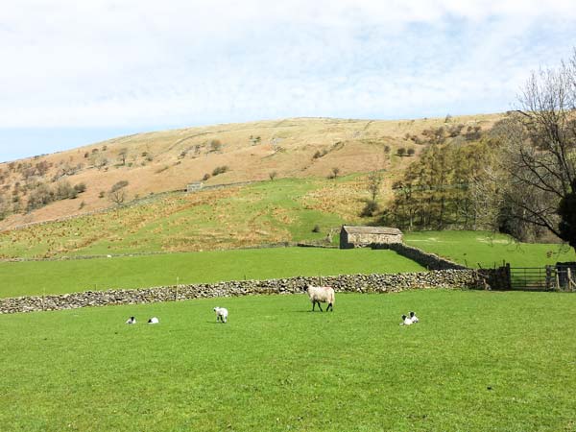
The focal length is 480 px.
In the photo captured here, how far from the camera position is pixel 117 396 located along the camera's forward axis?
43.6ft

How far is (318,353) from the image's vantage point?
653 inches

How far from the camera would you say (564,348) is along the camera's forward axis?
15.8 meters

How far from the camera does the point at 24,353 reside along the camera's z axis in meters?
19.5

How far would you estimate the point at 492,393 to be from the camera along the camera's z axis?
12.0 metres

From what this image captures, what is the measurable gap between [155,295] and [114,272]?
12.7 metres

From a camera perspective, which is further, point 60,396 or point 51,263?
point 51,263

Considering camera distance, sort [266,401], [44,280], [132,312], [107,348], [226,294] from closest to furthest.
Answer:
1. [266,401]
2. [107,348]
3. [132,312]
4. [226,294]
5. [44,280]

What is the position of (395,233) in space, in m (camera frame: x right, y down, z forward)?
(14.79, 2.45, 66.81)

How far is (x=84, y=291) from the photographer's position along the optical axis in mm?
41438

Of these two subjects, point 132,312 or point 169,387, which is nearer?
point 169,387

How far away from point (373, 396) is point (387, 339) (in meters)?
6.28

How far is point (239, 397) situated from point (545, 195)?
4164cm

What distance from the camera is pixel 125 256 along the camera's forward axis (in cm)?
5894

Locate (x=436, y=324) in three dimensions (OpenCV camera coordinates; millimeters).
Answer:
(6490, 4768, 21156)

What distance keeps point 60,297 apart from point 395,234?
43550 mm

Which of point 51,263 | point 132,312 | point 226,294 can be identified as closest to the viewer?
point 132,312

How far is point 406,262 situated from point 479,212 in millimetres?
33263

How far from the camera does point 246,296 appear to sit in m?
39.5

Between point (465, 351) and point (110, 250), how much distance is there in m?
68.2

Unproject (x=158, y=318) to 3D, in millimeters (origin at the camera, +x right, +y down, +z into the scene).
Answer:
(-7524, 5958, 28172)

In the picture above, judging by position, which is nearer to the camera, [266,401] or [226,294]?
[266,401]

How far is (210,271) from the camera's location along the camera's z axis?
48406 millimetres
